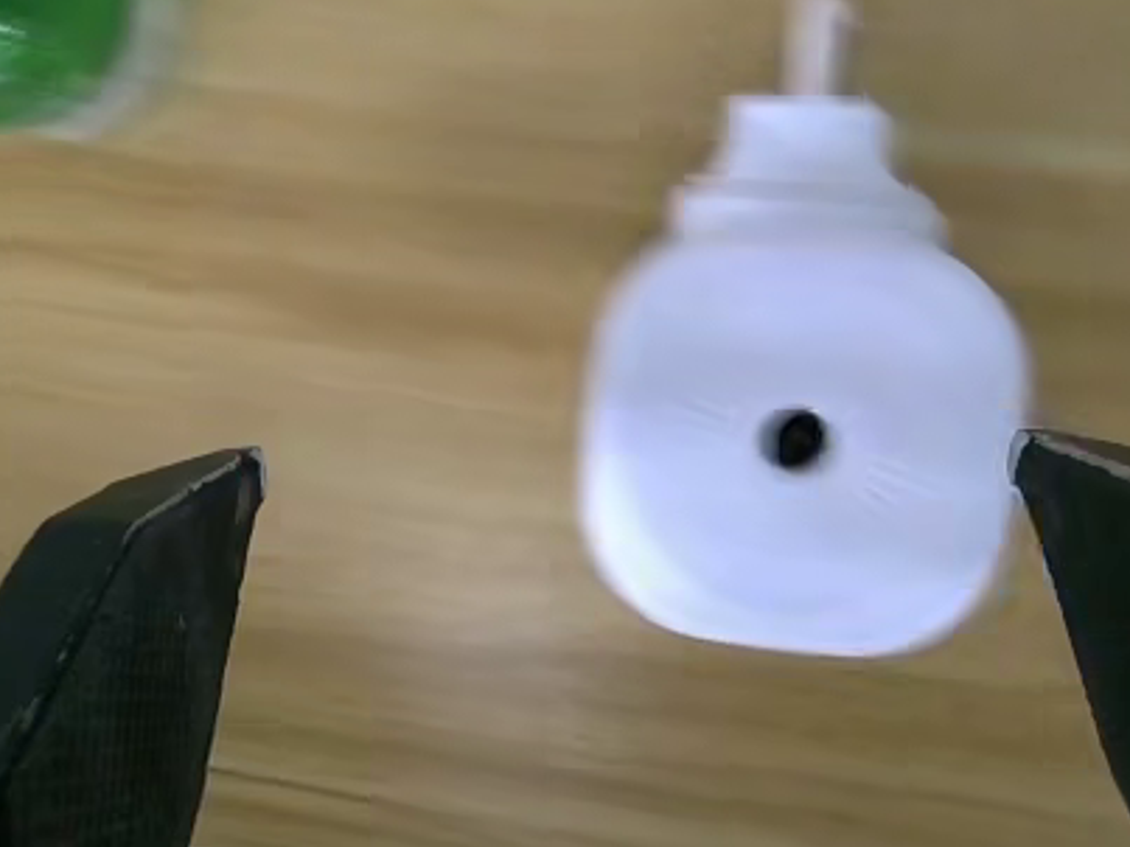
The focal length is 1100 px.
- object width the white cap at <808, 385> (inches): 1.9
